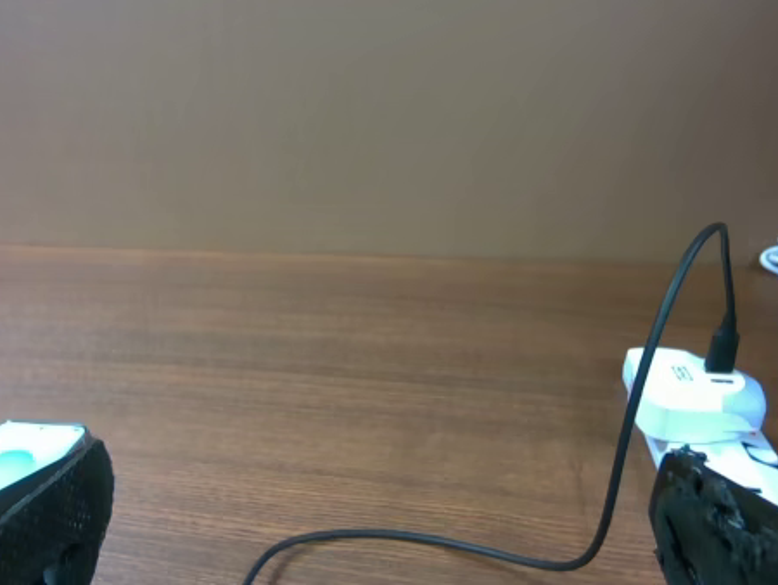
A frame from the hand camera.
[request] How far away is the phone seen at x=21, y=447 from the hand's fingertips? A rough figure will do.
[reply] Around 365mm to the phone seen at x=21, y=447.
